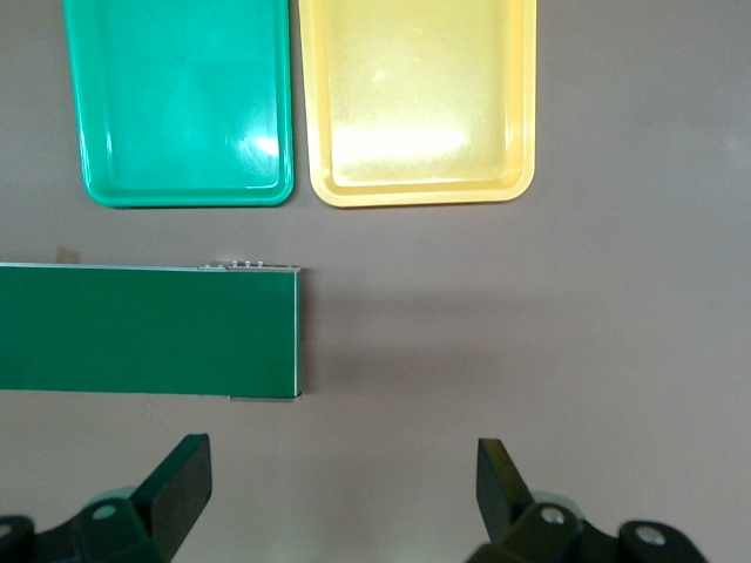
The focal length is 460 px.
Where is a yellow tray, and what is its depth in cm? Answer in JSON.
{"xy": [420, 85], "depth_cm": 54.3}
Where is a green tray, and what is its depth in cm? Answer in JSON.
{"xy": [181, 82], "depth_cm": 54.3}
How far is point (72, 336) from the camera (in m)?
0.52
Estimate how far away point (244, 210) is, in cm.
56.6
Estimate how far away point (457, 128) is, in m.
0.55
